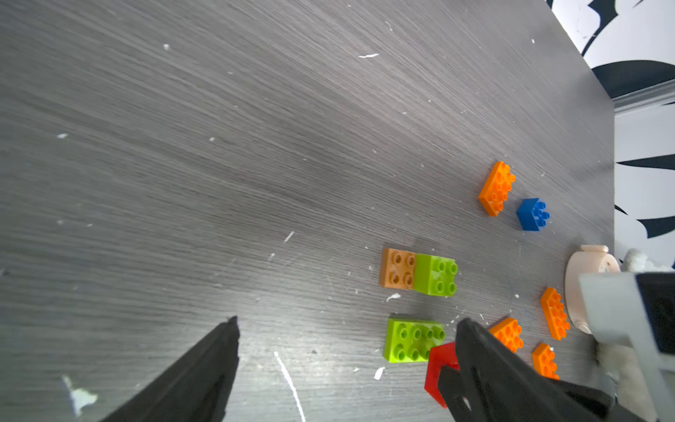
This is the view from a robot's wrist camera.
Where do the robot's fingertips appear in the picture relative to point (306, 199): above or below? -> below
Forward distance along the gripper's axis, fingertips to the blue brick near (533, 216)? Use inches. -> ~8.5 in
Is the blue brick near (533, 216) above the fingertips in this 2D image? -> yes
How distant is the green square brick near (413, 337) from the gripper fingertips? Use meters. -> ~0.146 m
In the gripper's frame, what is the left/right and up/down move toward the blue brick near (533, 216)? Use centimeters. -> right: 25.8 cm; down: 7.0 cm
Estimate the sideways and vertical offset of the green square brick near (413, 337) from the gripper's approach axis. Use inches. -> right: 2.5 in; down: 4.2 in
